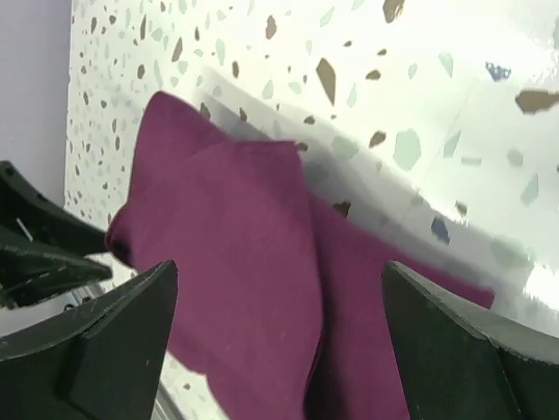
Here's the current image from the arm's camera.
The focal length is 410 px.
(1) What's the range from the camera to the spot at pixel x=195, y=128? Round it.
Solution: 12in.
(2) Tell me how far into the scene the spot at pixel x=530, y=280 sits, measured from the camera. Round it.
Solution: 8in.
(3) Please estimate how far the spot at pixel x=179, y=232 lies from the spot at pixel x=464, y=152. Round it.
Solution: 8in.
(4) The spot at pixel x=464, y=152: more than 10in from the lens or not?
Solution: No.
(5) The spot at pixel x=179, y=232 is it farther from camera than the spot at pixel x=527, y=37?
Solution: Yes.
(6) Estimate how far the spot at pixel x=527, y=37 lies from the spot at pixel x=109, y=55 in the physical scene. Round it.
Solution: 18in.
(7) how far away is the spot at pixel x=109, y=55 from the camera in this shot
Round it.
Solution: 20in.
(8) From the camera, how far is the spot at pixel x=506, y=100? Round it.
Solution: 8in.
